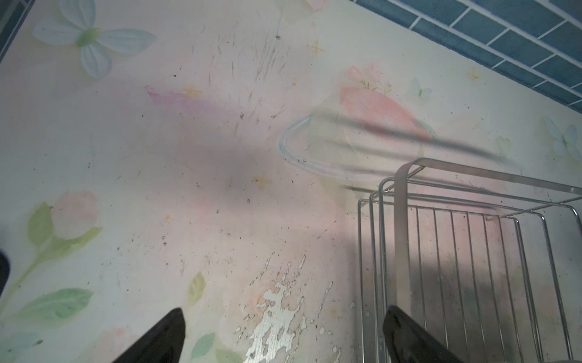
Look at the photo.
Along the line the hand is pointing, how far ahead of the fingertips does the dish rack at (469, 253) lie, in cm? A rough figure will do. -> The dish rack at (469, 253): 18cm.
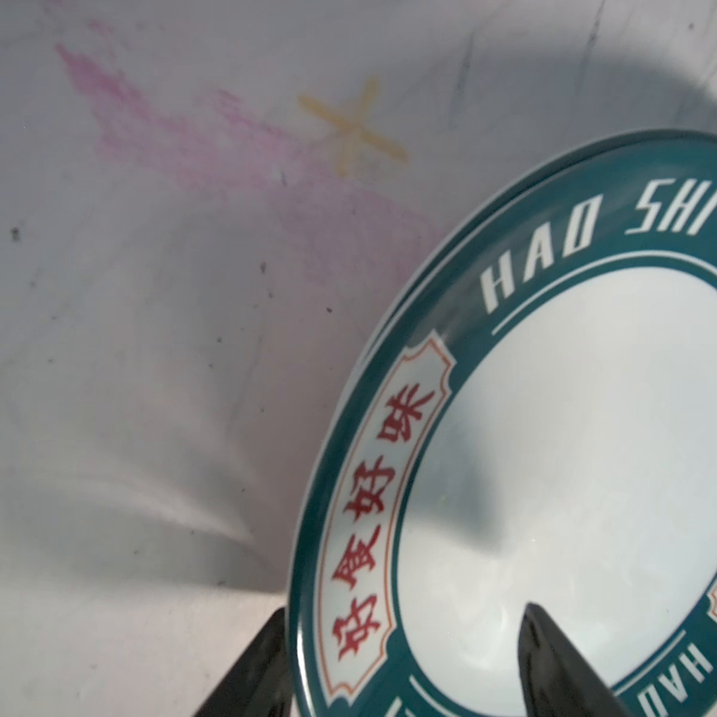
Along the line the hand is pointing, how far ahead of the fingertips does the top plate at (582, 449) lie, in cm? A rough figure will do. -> The top plate at (582, 449): 4cm.
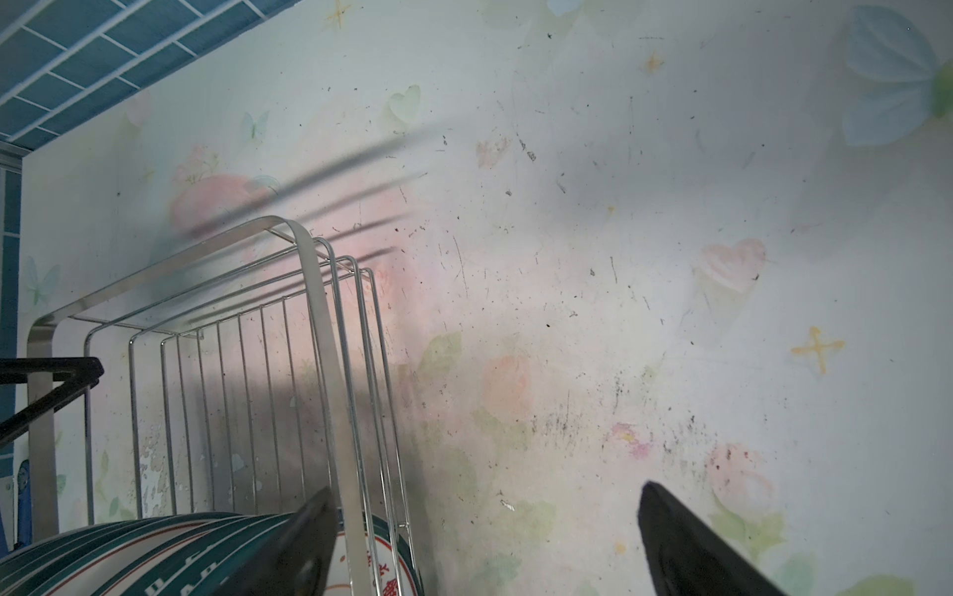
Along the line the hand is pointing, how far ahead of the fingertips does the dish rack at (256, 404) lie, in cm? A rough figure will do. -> The dish rack at (256, 404): 22cm.
